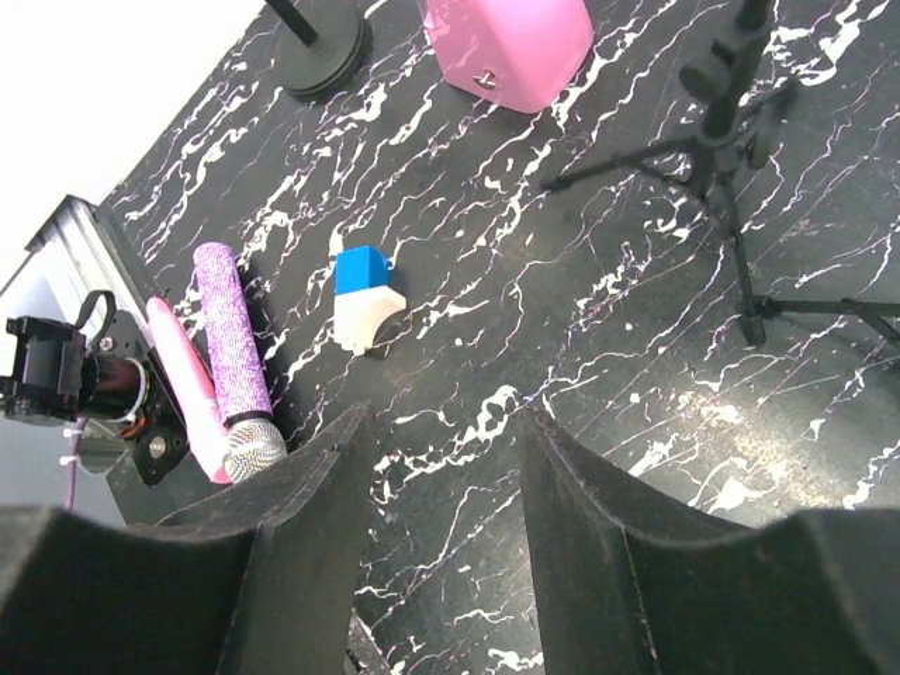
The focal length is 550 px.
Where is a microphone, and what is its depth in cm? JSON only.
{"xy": [255, 439], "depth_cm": 43.4}
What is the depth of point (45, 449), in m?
0.604
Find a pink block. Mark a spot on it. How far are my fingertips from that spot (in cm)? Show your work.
Where the fingertips would meet: at (445, 416), depth ≈ 14.9 cm
Pink block: at (513, 52), depth ≈ 39.3 cm
Forward = object depth - fingertip depth = 39.3 - 14.9 = 24.4 cm
Right of the fingertips ≈ 4.7 cm
Down from the fingertips ≈ -22.8 cm
Straight-line distance = sqrt(forward^2 + right^2 + down^2) = sqrt(24.4^2 + 4.7^2 + (-22.8)^2) = 33.7 cm
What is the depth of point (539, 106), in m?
0.438
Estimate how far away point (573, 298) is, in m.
0.397
